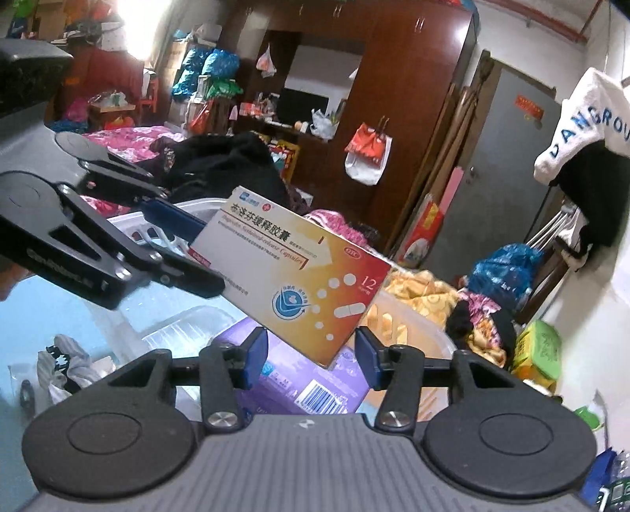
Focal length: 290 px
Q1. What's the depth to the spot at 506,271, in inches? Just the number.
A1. 47.5

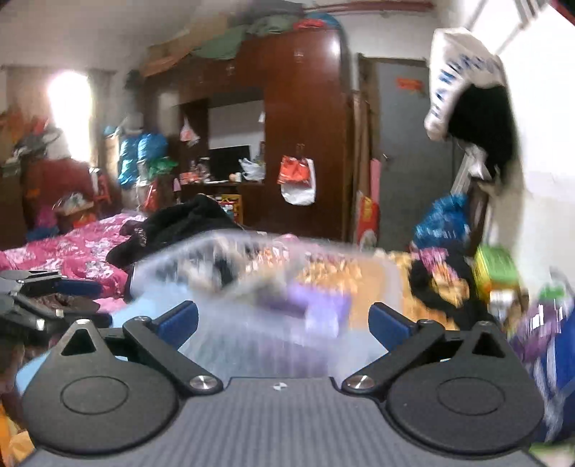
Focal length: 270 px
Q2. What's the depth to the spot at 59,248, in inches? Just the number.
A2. 45.8

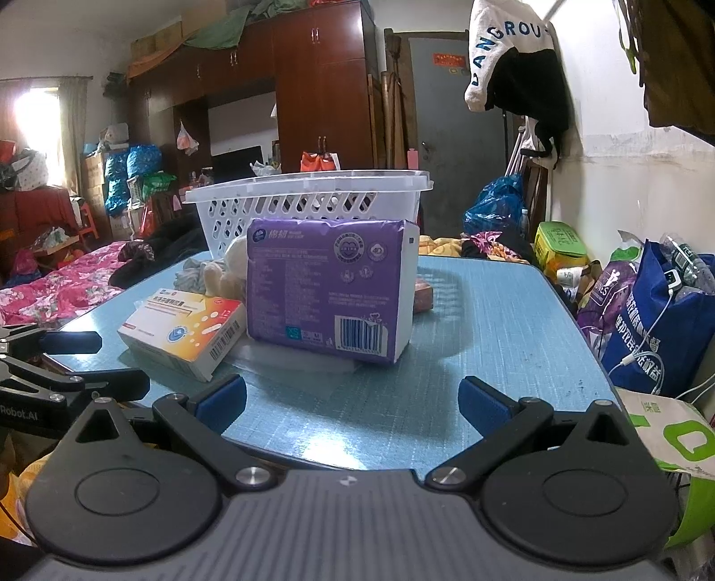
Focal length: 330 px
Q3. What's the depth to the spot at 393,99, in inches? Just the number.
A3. 96.9

